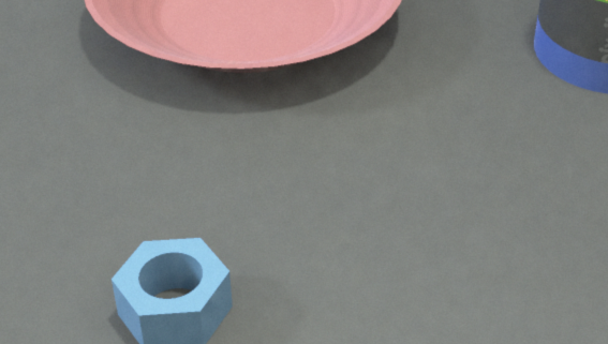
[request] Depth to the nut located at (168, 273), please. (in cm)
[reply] Roughly 35.3 cm
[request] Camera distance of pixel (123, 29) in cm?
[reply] Roughly 44.4 cm
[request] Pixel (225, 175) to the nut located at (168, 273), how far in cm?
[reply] Roughly 6.0 cm
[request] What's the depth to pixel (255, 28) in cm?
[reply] Roughly 46.9 cm
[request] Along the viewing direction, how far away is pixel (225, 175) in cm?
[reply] Roughly 40.1 cm
